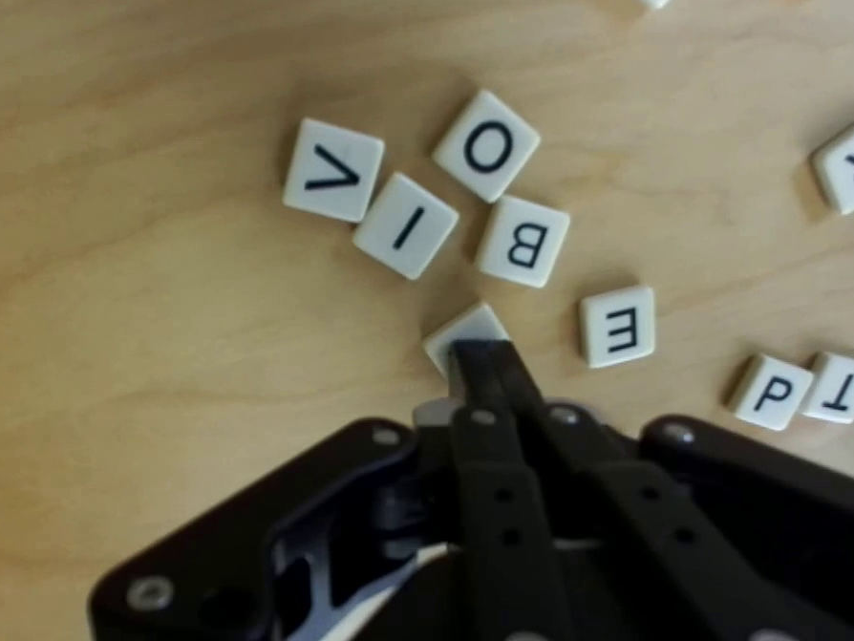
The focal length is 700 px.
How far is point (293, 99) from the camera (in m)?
0.147
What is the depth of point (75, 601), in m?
0.177
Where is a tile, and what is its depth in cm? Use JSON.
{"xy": [463, 329], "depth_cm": 17.2}
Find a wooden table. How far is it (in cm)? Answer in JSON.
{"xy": [31, 334], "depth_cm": 15.3}
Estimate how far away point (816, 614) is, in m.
0.074
